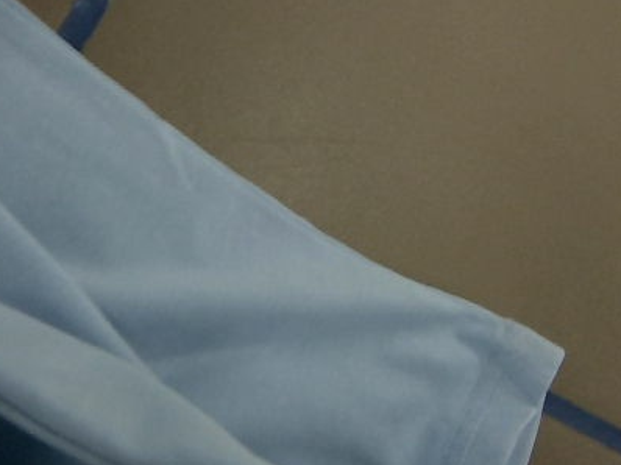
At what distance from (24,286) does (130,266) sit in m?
0.036

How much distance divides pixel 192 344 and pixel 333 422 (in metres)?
0.051

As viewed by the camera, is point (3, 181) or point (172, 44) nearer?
point (3, 181)

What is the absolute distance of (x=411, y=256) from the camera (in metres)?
0.280

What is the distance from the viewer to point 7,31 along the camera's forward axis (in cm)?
21.4

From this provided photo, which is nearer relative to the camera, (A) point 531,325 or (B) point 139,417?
(B) point 139,417

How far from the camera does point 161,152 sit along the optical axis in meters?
0.234

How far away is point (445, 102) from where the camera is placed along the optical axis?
1.061 feet

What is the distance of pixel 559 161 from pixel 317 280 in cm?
16.5

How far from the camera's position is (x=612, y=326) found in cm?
32.7

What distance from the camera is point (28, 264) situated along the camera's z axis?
195 mm

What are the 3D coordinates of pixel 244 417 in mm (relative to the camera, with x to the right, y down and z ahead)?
(-20, 55, 219)

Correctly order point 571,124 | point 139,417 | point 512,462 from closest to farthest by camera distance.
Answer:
point 139,417 < point 512,462 < point 571,124

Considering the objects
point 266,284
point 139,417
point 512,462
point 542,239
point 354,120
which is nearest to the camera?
point 139,417

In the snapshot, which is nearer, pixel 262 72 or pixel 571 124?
pixel 262 72

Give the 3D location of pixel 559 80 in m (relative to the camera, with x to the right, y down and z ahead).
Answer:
(0.129, -0.079, 0.376)

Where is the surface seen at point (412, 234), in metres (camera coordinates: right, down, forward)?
(0.040, 0.001, 0.285)

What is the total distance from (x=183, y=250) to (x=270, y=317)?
36 mm

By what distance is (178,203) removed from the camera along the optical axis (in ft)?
0.760

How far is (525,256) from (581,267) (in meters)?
0.035

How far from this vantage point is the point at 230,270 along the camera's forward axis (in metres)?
0.233

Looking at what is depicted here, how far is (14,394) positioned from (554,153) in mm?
274

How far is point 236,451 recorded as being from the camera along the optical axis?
0.164 m
